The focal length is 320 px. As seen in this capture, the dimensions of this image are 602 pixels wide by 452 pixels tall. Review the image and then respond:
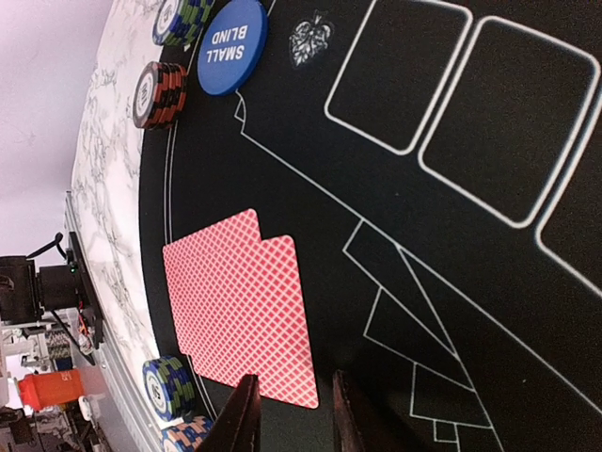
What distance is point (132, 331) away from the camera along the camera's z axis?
243 mm

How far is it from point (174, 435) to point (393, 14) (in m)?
0.201

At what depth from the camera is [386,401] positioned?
3.33 inches

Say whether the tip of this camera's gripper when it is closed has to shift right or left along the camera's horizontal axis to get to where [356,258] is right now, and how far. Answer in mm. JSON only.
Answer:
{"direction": "right", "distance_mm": 17}

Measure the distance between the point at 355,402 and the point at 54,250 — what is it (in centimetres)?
71.8

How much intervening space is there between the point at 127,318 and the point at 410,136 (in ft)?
0.877

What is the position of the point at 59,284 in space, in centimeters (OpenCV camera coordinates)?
(-31.2, 8.1, 35.0)

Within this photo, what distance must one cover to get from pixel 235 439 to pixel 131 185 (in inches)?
8.46

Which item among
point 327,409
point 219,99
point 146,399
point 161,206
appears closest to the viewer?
point 327,409

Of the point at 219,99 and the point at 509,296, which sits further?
the point at 219,99

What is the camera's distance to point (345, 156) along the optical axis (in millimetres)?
94

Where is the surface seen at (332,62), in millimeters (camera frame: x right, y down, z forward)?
(13, -52, 95)

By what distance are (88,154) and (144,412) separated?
313 mm

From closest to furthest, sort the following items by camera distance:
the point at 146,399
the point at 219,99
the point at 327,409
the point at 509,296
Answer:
the point at 509,296 < the point at 327,409 < the point at 219,99 < the point at 146,399

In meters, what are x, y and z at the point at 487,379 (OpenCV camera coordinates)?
(0.049, 0.039, 0.065)

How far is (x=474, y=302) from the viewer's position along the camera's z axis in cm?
6.9

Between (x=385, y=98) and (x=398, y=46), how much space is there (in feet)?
0.054

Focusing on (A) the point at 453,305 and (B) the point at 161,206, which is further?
(B) the point at 161,206

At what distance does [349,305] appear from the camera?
0.094m

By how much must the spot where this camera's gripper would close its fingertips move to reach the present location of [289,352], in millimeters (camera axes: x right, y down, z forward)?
(-3, -5, 18)

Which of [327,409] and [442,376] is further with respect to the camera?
[327,409]

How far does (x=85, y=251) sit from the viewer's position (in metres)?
0.373

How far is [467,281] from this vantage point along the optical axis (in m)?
0.070

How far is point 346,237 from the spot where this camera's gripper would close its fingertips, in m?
0.050

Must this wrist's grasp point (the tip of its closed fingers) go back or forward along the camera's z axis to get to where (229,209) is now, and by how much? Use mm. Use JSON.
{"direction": "forward", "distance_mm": 40}

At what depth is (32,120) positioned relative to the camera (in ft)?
1.319

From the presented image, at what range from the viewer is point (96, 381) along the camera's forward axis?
1.385 ft
